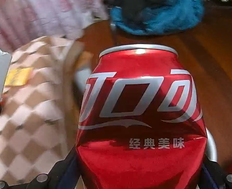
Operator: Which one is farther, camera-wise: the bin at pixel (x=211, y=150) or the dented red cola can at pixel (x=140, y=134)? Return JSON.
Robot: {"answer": "bin"}
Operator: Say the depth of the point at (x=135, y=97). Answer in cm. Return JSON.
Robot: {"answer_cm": 7.9}
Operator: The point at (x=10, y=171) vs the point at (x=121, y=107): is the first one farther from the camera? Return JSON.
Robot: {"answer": true}
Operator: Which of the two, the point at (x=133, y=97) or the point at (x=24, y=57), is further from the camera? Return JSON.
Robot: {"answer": "point at (x=24, y=57)"}
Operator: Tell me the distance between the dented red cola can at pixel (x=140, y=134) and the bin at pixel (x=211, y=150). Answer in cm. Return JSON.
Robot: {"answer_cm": 37.6}
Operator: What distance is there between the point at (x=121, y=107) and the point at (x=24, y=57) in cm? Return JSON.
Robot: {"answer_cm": 47.7}
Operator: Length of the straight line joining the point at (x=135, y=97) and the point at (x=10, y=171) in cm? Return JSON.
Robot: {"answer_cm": 33.5}
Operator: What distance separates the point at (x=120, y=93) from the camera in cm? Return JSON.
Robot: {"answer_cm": 8.2}
